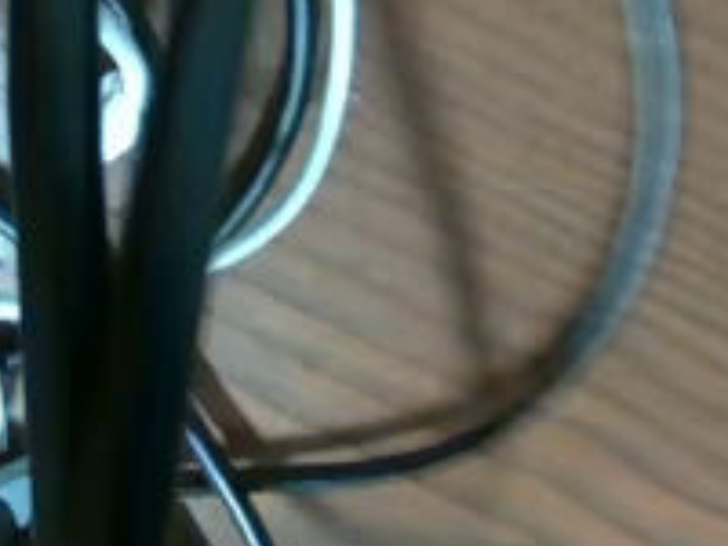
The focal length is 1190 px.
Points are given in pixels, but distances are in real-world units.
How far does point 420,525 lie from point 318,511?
0.019m

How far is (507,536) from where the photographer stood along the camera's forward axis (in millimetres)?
231

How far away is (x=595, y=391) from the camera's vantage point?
21.8 cm

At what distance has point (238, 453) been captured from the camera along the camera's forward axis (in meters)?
0.207

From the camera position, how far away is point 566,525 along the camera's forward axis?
0.766 ft

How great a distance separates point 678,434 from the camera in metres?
0.228

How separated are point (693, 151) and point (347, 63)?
58 millimetres

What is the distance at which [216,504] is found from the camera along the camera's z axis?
0.692ft

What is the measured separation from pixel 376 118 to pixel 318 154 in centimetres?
1.1

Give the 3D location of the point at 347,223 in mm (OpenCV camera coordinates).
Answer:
(-3, -8, 188)

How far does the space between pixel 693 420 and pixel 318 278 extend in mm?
75

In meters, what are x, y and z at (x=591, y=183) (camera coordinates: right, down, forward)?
(0.033, -0.014, 0.195)

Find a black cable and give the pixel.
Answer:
[60,111]

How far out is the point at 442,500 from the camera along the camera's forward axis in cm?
22.3

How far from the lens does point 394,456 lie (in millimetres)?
215
